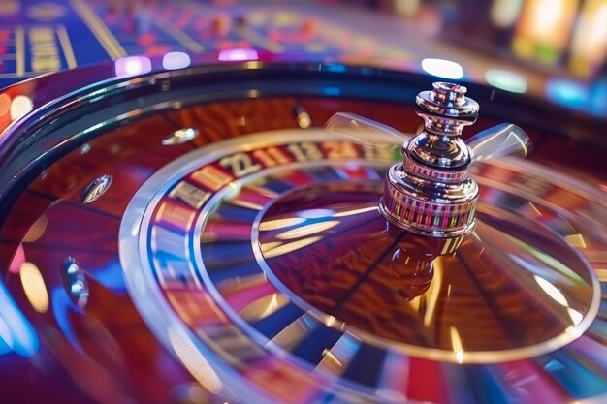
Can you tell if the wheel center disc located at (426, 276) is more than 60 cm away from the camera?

Yes

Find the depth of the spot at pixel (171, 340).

73.5 cm

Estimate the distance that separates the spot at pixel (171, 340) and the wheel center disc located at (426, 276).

23.6 cm

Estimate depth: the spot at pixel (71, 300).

77.3 cm

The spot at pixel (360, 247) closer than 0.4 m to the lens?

No

